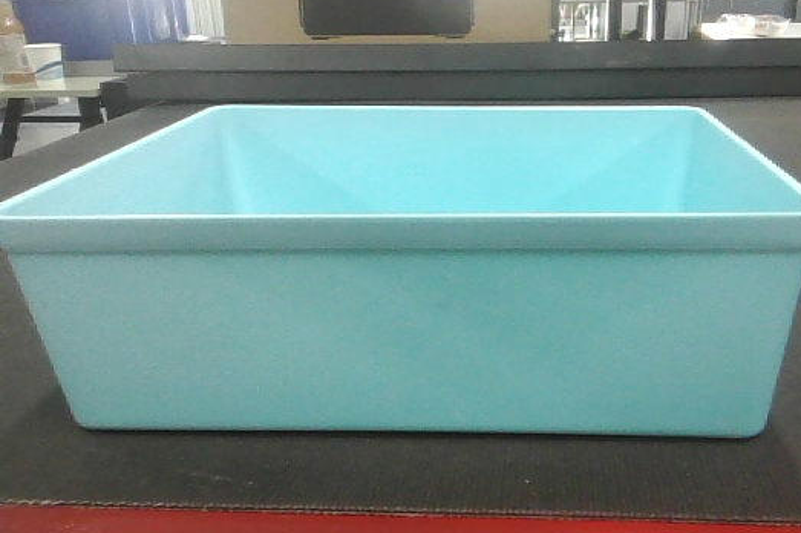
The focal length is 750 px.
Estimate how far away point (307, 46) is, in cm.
110.5
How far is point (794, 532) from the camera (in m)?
0.269
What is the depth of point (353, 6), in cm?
109.5
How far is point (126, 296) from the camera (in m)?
0.300
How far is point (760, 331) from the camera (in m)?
0.292
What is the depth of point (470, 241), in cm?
28.1
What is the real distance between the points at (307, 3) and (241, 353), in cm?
93.6
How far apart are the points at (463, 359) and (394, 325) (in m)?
0.031
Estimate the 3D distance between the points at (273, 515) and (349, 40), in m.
0.954
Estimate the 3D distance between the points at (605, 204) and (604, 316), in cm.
22.6
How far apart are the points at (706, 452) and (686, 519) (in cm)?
4.4
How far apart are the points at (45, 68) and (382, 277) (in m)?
1.725
